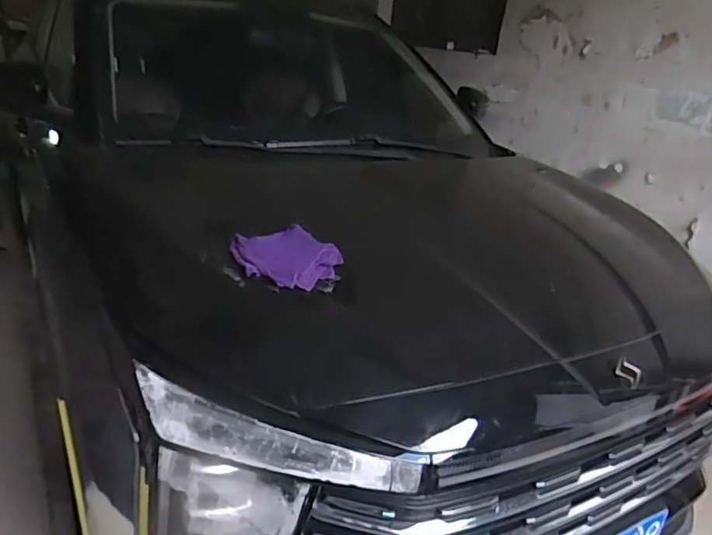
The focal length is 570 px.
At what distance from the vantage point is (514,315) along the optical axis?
3.597ft

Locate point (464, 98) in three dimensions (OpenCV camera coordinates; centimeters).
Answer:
(50.9, -79.3, 268.6)

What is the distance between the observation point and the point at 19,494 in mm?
1897

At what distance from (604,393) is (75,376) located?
101.9cm

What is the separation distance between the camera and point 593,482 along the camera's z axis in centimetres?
108.0

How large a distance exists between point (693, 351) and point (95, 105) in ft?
6.004

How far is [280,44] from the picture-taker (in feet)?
8.651

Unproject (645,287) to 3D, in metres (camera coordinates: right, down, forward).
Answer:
(0.898, 0.061, 1.776)

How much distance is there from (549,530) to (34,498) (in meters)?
1.654

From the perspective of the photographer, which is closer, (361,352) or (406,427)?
(406,427)

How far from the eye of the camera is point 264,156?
64.85 inches

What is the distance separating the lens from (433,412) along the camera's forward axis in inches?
35.36

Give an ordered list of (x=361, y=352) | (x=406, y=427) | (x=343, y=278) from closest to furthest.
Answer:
(x=406, y=427), (x=361, y=352), (x=343, y=278)

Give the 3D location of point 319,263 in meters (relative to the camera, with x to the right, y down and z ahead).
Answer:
(-0.068, -0.008, 1.072)

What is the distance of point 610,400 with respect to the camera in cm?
105.5

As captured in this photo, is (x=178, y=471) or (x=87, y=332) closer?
(x=178, y=471)

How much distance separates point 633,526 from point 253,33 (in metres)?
2.342

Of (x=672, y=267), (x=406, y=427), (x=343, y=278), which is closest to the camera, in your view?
(x=406, y=427)

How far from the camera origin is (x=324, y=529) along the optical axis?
910 millimetres

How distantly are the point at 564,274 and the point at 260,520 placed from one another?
2.598 ft

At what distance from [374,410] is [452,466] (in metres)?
0.152

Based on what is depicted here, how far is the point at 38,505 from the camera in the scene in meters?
1.852

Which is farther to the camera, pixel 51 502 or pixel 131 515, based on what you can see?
pixel 51 502
